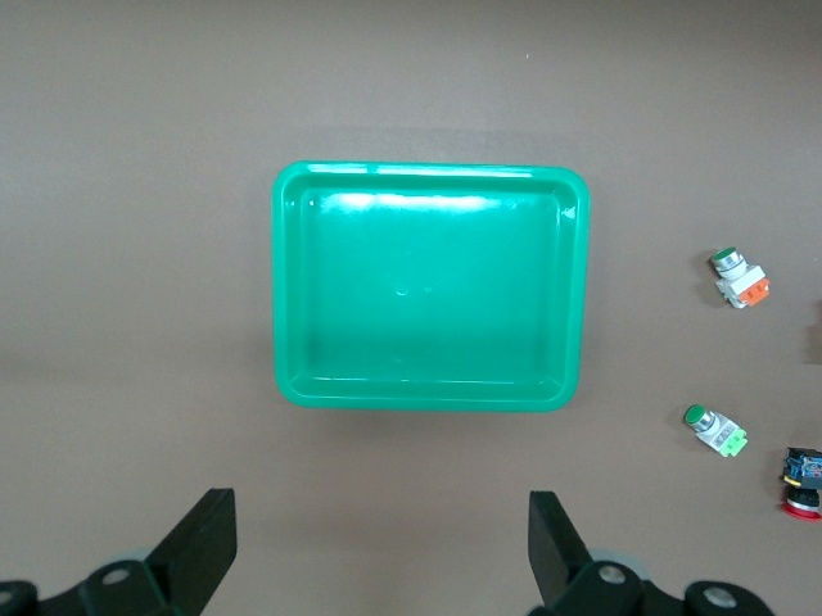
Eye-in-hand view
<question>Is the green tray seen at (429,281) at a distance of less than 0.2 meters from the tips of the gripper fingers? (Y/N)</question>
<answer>N</answer>
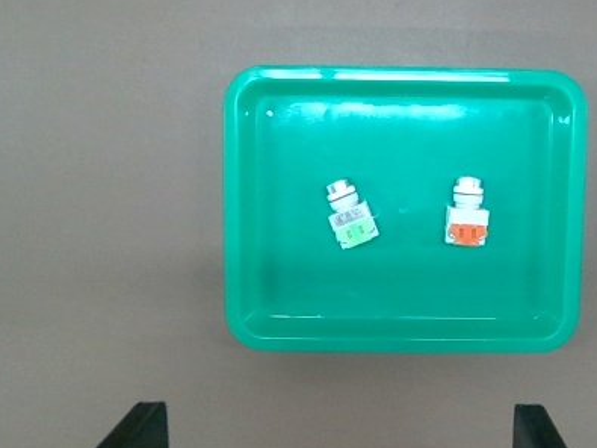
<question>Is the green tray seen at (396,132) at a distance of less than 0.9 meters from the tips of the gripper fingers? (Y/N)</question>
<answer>Y</answer>
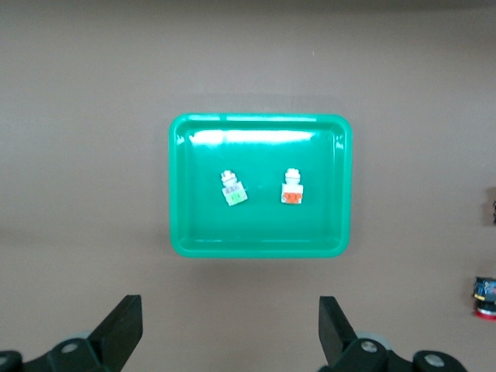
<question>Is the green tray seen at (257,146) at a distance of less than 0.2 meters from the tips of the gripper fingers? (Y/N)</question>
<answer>N</answer>
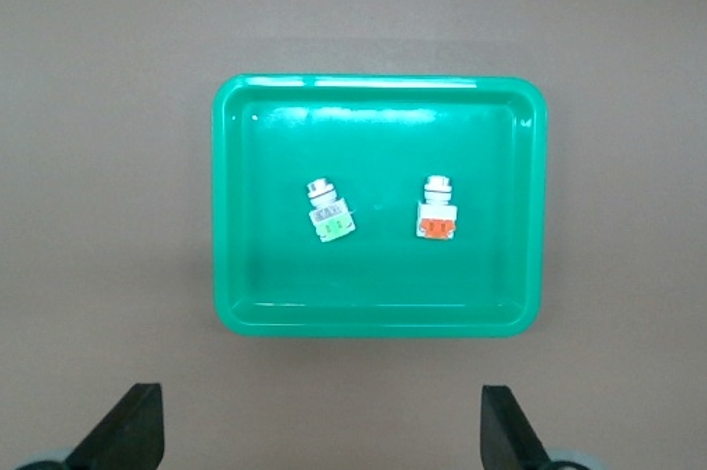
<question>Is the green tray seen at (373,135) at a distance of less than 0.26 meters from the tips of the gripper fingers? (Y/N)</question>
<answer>N</answer>
